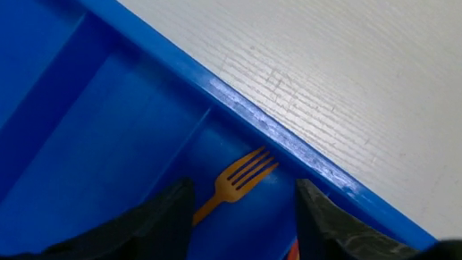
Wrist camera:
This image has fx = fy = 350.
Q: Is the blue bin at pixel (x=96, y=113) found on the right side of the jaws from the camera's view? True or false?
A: false
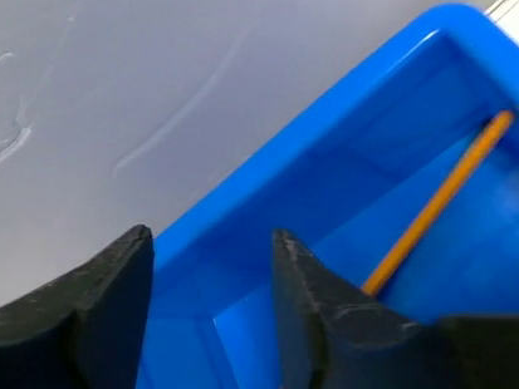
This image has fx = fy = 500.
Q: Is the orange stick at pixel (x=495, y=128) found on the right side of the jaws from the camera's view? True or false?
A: true
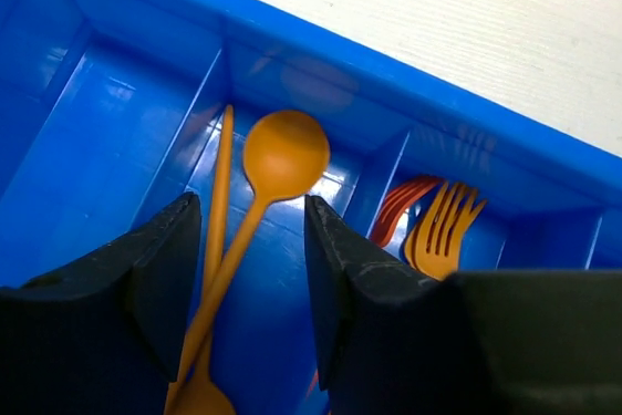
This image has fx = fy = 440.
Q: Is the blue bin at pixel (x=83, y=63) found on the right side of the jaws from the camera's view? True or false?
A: false
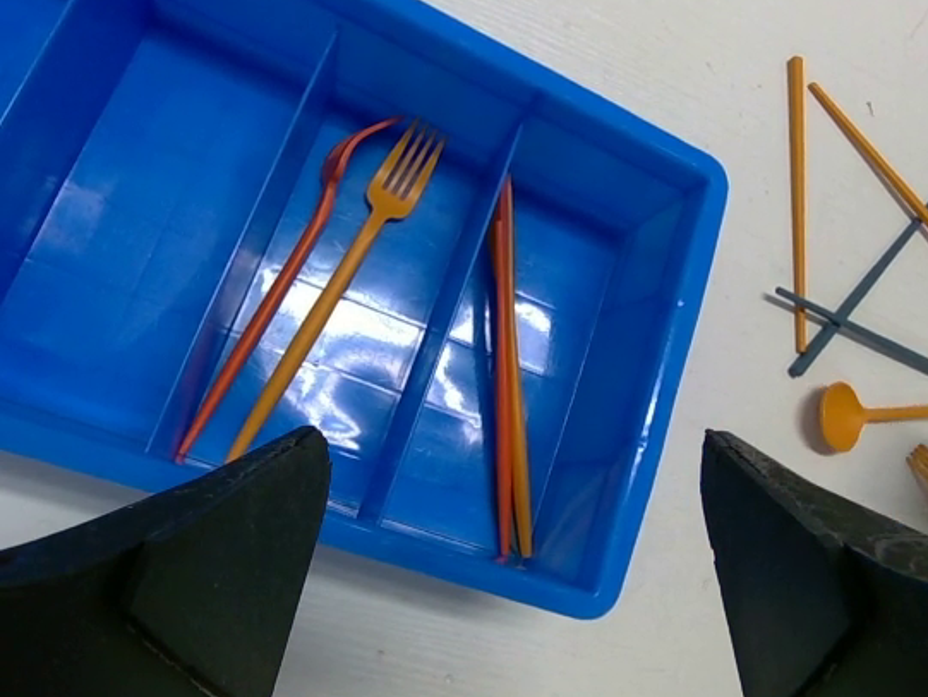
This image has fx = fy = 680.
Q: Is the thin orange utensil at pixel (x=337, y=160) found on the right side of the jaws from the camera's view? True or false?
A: false
